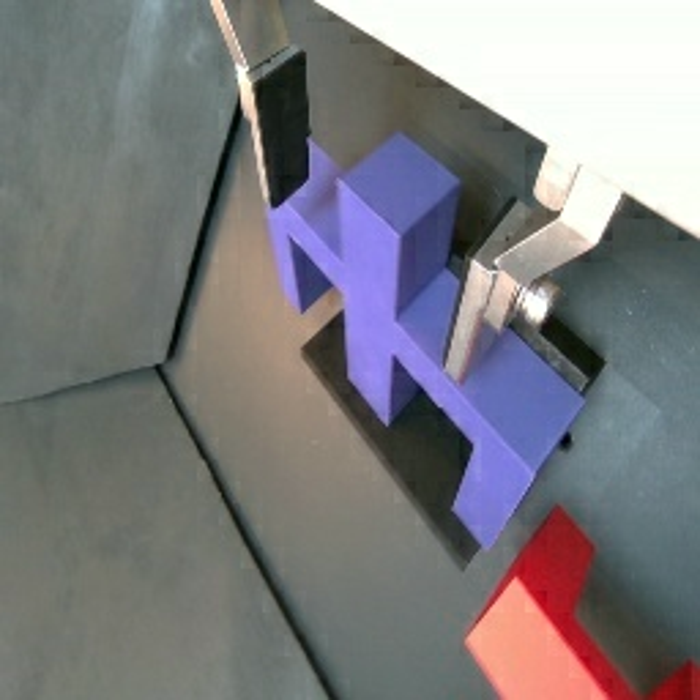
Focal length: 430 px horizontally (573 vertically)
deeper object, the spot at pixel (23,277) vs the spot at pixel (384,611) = the spot at pixel (23,277)
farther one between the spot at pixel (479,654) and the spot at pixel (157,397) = the spot at pixel (157,397)
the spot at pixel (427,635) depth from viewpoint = 24.5 centimetres
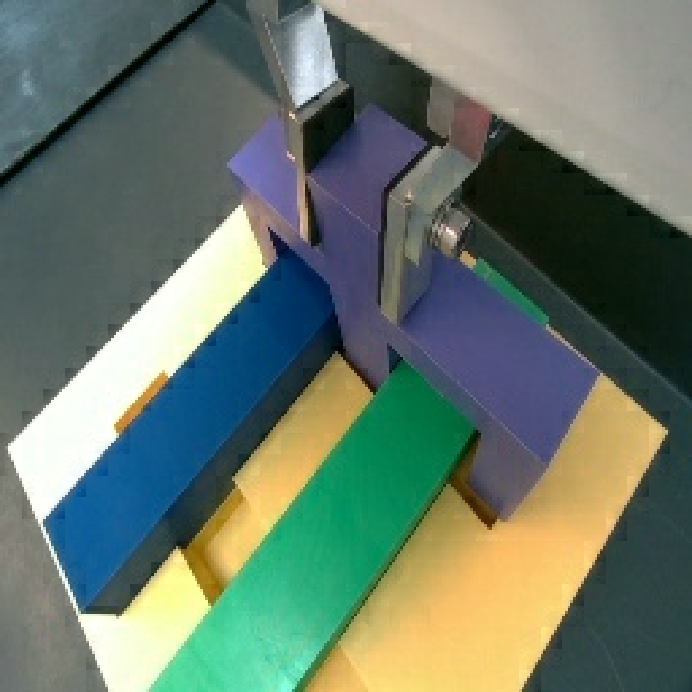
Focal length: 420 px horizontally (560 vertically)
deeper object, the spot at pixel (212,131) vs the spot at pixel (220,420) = the spot at pixel (212,131)
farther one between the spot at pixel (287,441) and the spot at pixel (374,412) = the spot at pixel (287,441)
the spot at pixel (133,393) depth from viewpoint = 22.3 centimetres
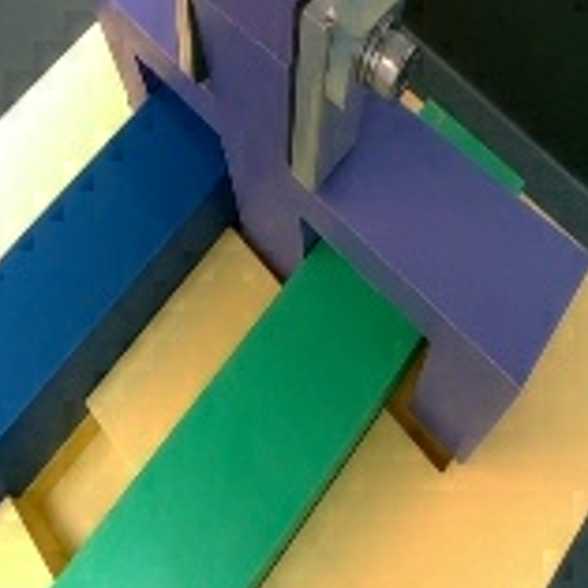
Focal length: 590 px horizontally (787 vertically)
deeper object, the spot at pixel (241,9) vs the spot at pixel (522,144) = the spot at pixel (522,144)
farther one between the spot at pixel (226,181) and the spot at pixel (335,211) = the spot at pixel (226,181)
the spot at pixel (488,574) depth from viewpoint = 18.4 centimetres
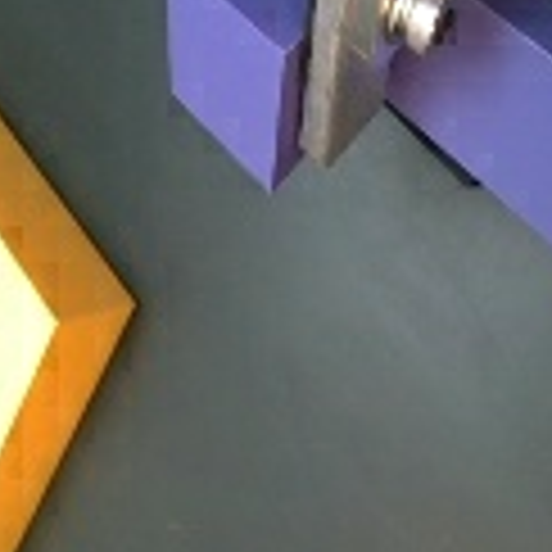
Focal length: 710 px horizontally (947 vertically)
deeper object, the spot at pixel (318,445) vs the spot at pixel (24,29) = the spot at pixel (24,29)
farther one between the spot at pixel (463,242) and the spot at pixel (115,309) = the spot at pixel (115,309)
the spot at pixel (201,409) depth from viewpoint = 30.4 centimetres
